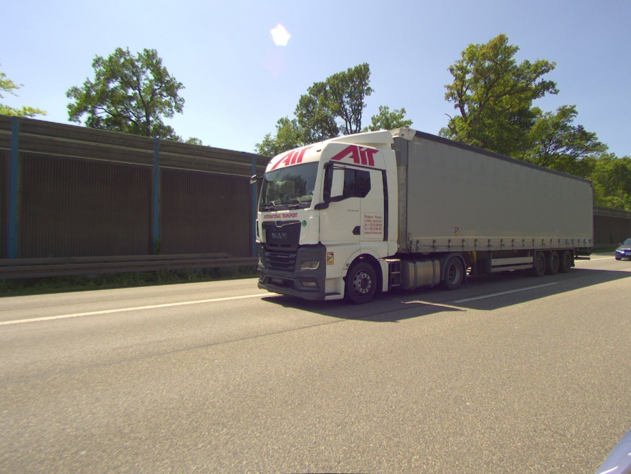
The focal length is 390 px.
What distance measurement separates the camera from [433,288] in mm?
10898

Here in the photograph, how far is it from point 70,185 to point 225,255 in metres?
5.34

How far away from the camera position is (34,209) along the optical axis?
40.1ft

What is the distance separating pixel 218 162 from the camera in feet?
52.4

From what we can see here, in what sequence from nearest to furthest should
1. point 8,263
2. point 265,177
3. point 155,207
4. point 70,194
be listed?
point 265,177
point 8,263
point 70,194
point 155,207

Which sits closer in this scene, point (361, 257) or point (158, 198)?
point (361, 257)

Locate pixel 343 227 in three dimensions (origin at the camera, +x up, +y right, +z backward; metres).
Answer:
(0.20, 0.60, -8.24)

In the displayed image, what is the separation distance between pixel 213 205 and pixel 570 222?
48.0 ft

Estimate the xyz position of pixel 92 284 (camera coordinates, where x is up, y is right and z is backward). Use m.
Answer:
(-1.33, -6.43, -11.60)

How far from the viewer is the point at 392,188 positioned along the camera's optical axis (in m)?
9.21

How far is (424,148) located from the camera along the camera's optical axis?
32.0ft

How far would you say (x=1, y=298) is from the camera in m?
9.78

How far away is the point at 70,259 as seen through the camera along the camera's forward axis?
11.7 meters

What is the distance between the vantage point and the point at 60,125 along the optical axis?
12.8 metres

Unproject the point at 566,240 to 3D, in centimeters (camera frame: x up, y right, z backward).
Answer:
(-14, 1025, -1558)

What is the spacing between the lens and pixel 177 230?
1484 centimetres

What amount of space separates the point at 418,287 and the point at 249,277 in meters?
6.62

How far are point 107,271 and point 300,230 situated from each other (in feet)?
23.1

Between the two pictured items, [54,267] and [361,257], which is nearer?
[361,257]

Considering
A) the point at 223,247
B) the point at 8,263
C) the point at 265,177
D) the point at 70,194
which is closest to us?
the point at 265,177

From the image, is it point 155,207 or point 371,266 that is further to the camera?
point 155,207

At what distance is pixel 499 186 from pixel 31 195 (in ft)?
47.2

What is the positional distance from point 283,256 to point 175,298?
2973 millimetres
